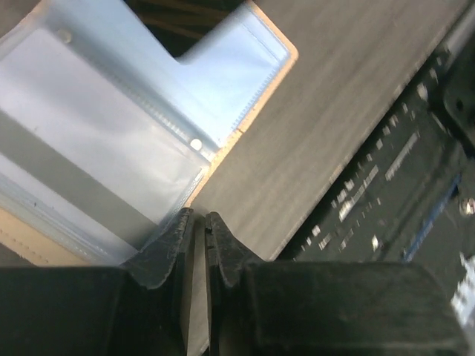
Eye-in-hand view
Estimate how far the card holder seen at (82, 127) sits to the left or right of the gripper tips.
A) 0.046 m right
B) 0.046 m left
B
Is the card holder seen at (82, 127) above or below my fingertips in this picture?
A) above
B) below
A
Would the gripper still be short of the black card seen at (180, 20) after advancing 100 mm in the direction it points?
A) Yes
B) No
B
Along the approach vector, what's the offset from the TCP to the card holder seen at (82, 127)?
0.016 m
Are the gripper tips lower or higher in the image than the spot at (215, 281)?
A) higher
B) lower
A
